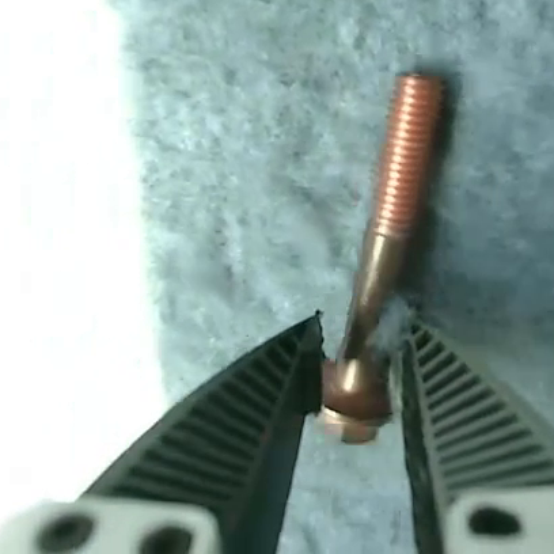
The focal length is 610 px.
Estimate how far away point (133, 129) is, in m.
0.129
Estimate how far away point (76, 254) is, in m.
0.146
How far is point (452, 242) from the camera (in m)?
0.121
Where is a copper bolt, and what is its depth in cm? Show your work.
Location: (355, 378)
Endpoints: (349, 441), (410, 74)
Apparent size = sqrt((410 - 349)**2 + (441 - 74)**2) = 372 px
True size ~ 6.9 cm
Depth = focal length * true size / apparent size = 610 * 6.9 / 372 = 11.3 cm
